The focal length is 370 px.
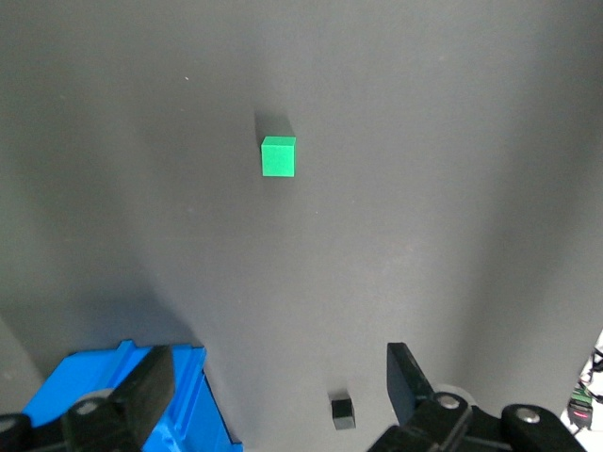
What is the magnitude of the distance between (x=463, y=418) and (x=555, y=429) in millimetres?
22

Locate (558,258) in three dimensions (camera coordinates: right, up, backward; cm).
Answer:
(33.6, -3.8, -47.9)

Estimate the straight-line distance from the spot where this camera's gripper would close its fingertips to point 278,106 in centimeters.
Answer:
30.5

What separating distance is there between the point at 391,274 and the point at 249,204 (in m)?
0.21

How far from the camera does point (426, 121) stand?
397 millimetres

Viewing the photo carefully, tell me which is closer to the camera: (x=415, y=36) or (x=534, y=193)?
(x=415, y=36)

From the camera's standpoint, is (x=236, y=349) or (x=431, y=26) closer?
(x=431, y=26)

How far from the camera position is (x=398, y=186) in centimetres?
43.7

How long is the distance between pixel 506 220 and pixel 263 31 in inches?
14.15

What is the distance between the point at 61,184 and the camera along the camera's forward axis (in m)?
0.46

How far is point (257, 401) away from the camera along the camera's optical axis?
657mm

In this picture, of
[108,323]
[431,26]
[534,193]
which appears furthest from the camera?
[108,323]

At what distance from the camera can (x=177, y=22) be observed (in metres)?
0.36

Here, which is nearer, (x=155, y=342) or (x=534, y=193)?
(x=534, y=193)

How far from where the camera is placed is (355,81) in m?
0.38

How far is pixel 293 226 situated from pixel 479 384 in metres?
0.43

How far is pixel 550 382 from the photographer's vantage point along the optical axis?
1.971 ft

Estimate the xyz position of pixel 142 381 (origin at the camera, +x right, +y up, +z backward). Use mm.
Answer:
(-54, -51, -122)

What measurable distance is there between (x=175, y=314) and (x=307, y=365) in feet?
0.75

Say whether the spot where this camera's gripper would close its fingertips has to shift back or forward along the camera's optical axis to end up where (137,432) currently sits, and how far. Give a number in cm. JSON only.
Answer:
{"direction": "back", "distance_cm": 4.4}

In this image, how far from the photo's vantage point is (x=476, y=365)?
0.59 meters

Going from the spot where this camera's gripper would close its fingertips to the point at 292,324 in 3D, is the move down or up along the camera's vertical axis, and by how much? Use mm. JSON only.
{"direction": "down", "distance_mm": 82}

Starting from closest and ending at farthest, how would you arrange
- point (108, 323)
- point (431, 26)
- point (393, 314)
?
point (431, 26)
point (393, 314)
point (108, 323)

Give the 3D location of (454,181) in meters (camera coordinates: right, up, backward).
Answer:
(0.178, 0.058, -0.431)

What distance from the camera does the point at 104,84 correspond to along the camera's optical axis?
1.286 feet

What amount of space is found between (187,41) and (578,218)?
0.50m

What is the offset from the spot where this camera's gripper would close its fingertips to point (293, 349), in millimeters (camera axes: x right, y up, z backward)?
(-7, -130, -421)
